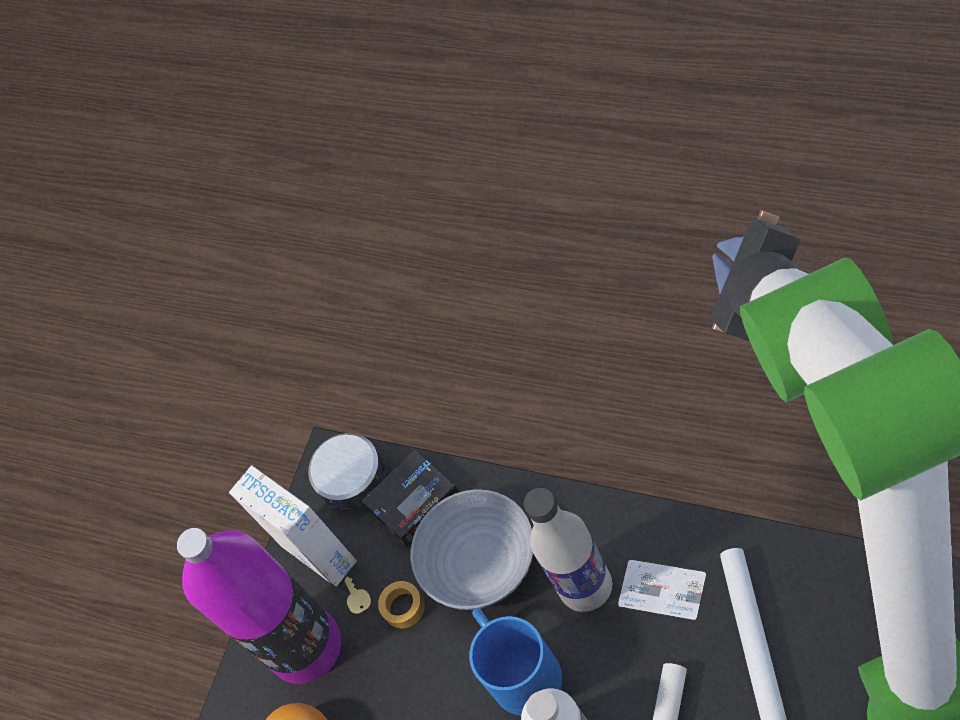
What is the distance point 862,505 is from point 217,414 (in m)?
2.107

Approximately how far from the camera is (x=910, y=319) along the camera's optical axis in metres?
2.775

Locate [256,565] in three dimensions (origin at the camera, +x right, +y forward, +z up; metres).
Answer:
(-0.220, 1.543, -0.202)

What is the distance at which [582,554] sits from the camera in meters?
1.578

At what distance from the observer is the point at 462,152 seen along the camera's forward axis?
3.206m

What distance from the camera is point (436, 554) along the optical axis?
1755 mm

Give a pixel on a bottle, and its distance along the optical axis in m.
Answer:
[258,604], 1.554 m

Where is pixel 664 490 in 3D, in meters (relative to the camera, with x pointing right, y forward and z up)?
(0.322, 2.739, -0.228)

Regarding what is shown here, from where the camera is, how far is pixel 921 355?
3.219 feet

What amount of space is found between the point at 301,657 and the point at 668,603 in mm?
396

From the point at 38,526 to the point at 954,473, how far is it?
5.587ft

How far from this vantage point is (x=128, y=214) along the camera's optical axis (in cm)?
335.4

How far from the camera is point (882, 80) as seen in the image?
3030 mm

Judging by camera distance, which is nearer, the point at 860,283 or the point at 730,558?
the point at 860,283

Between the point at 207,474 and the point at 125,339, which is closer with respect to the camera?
the point at 207,474

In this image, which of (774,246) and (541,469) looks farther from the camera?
(541,469)

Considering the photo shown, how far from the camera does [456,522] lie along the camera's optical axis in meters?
1.765

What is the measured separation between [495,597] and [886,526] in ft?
2.264
